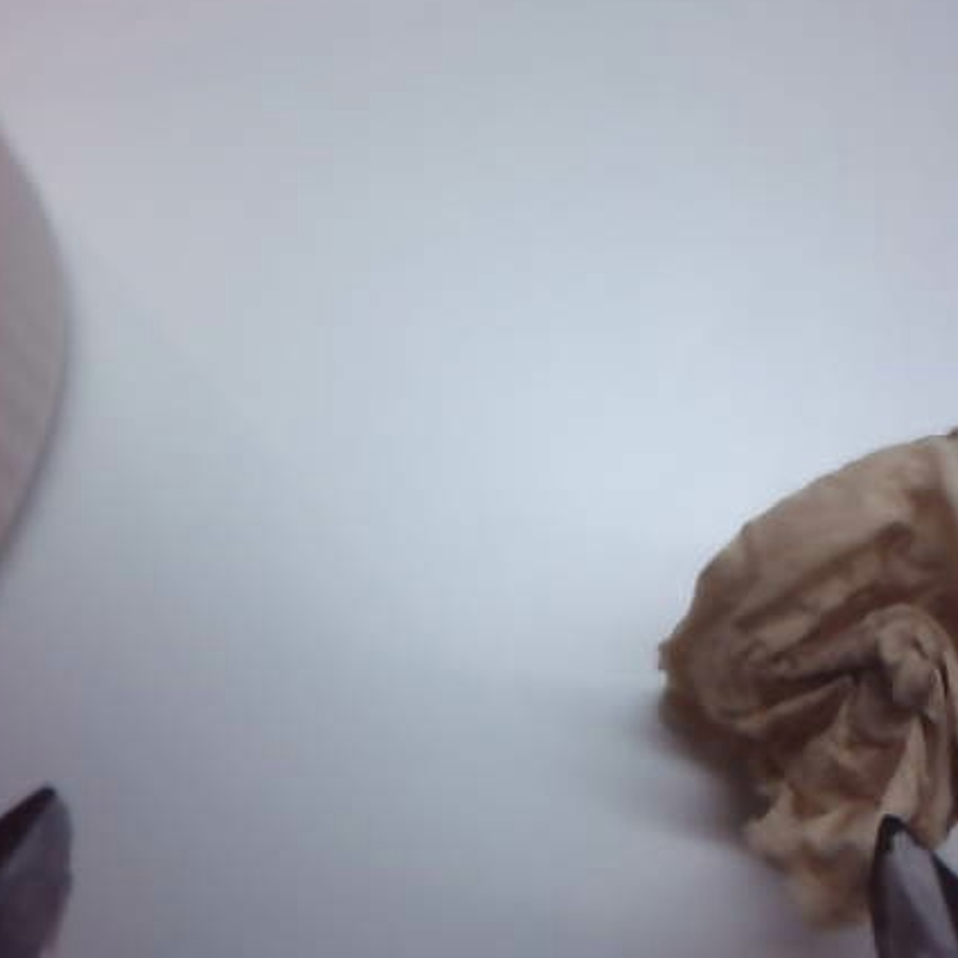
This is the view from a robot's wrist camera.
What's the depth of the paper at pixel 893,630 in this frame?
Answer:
0.117 m.
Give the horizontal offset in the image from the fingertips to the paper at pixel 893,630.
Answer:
About 0.046 m to the right.
